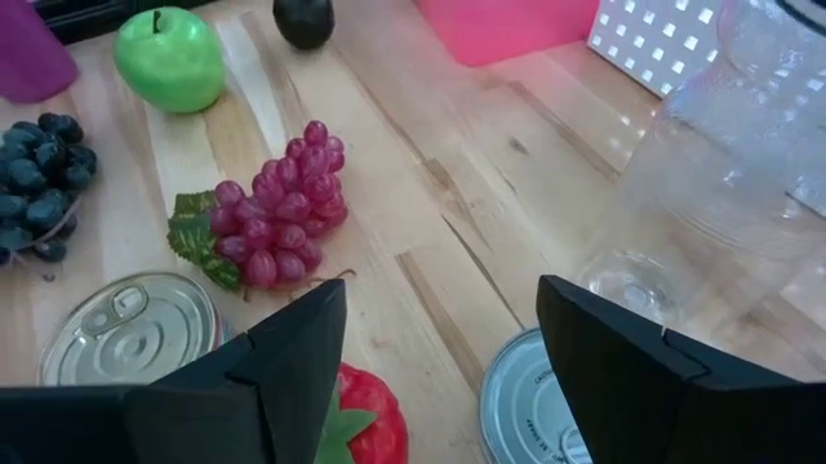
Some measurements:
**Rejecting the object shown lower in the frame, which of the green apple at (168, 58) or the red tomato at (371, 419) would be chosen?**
the green apple

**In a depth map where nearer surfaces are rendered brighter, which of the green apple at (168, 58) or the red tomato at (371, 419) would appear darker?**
the green apple

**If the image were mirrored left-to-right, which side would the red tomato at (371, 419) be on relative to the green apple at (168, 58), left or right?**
left

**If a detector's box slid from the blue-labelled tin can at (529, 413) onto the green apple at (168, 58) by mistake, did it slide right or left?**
left

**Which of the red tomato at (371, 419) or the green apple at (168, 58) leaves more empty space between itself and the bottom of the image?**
the green apple

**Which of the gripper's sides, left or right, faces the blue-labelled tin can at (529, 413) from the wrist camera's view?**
right

